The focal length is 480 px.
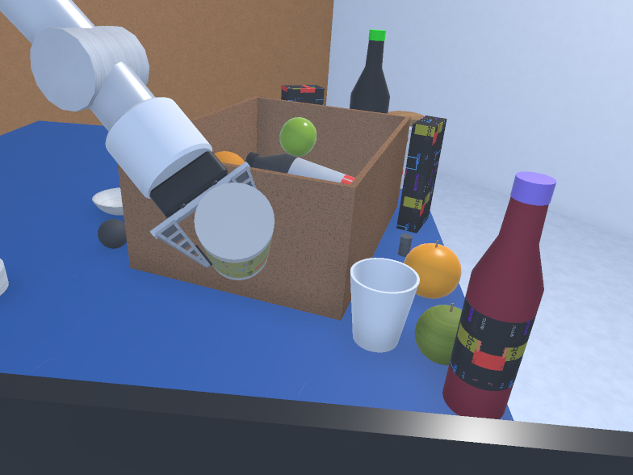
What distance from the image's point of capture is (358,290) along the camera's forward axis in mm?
504

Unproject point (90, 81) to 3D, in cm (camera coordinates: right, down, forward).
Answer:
(-18.8, -12.9, 40.1)

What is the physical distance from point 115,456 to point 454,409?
11.87 inches

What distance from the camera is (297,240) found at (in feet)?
1.82

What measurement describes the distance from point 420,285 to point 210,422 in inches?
14.77

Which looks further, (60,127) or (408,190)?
(60,127)

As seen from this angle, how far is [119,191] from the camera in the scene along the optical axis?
0.85m

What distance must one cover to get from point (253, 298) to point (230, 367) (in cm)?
12.8

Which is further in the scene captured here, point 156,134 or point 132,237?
point 132,237

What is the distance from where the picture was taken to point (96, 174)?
97.4 cm

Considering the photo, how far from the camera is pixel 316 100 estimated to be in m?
1.09

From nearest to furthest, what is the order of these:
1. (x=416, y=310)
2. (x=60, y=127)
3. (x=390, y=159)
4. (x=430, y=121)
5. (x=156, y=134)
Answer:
1. (x=156, y=134)
2. (x=416, y=310)
3. (x=390, y=159)
4. (x=430, y=121)
5. (x=60, y=127)

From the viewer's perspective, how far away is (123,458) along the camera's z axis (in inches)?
12.31

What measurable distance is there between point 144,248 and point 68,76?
27.4 cm

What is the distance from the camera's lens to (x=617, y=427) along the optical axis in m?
1.68

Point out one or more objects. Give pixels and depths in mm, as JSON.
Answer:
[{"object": "cylinder", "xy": [404, 244], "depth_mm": 731}, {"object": "cup", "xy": [380, 307], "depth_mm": 497}, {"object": "box", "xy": [421, 172], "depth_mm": 776}, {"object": "bottle", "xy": [500, 305], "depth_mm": 397}]

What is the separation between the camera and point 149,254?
637 mm

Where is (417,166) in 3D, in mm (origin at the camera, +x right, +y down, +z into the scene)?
(161, -115, 775)
